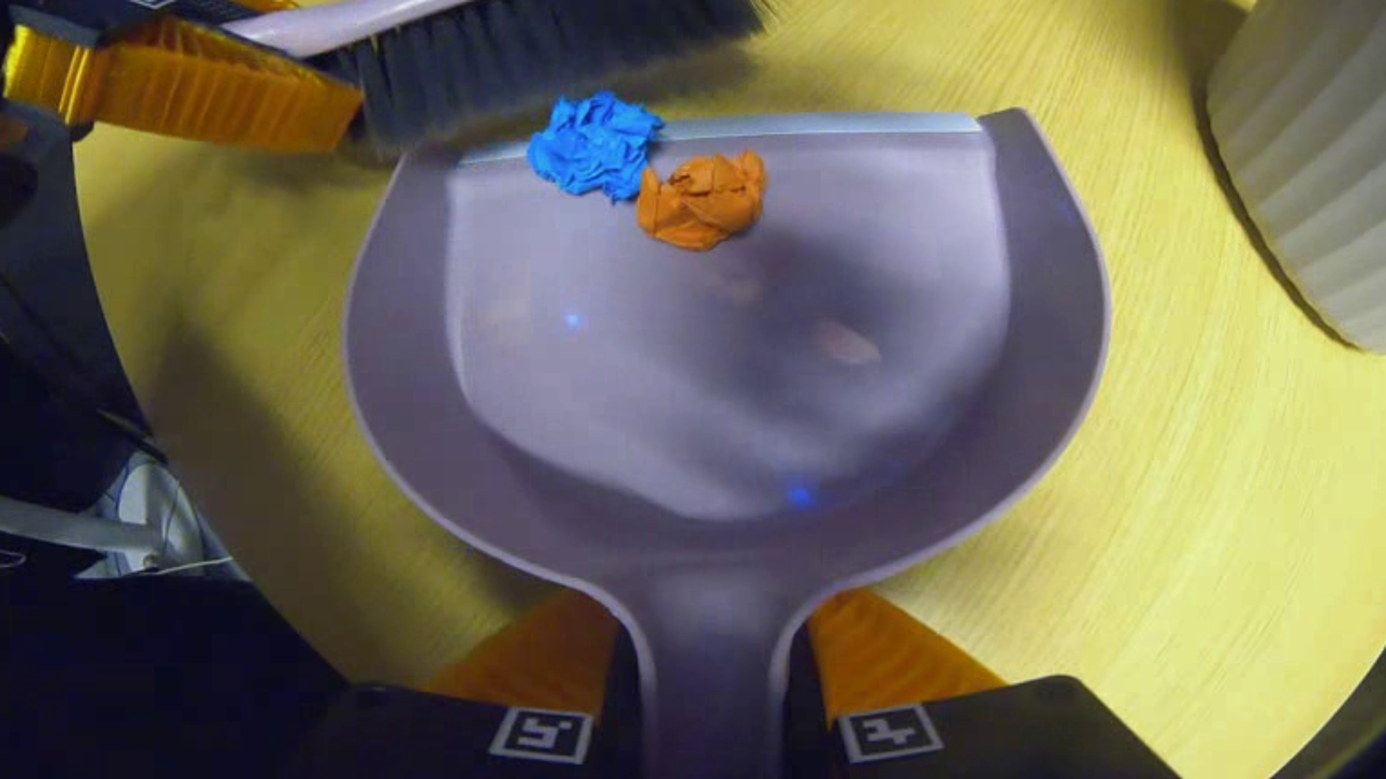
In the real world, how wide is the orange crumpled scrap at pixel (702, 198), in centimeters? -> 3.8 centimeters
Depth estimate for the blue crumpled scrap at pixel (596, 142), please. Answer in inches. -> 6.9 inches
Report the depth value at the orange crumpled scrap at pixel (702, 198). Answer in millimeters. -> 170 millimeters
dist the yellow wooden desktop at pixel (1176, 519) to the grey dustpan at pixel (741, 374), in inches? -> 6.2 inches
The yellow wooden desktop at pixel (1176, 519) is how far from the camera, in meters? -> 0.132 meters
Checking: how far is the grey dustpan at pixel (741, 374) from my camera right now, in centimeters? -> 16.1 centimeters
